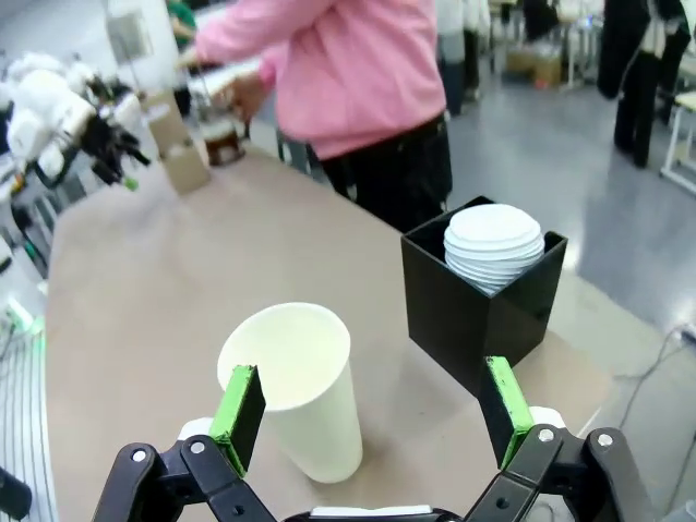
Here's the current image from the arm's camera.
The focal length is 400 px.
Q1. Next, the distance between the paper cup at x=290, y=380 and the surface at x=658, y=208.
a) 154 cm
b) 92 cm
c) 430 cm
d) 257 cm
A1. d

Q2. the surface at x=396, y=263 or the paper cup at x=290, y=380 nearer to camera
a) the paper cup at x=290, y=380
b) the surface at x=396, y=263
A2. a

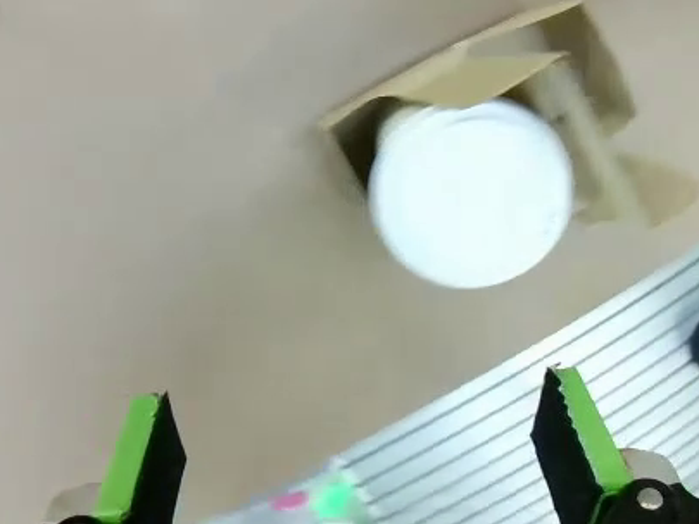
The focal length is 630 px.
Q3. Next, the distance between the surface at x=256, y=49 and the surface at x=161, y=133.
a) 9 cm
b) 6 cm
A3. a

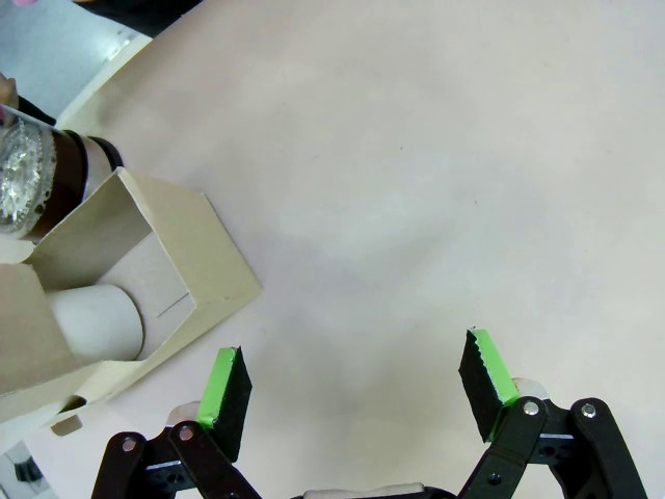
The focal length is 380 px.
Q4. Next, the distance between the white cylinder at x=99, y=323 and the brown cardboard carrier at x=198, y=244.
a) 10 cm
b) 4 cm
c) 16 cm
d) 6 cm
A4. a

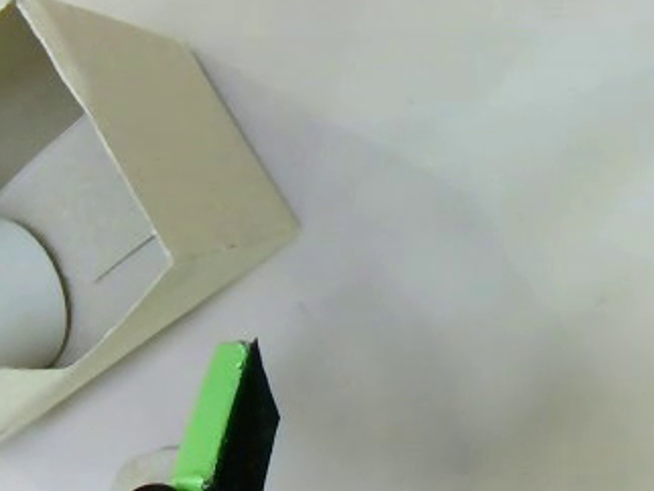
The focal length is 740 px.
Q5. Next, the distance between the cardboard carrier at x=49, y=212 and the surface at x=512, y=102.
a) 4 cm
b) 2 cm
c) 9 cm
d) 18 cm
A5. d

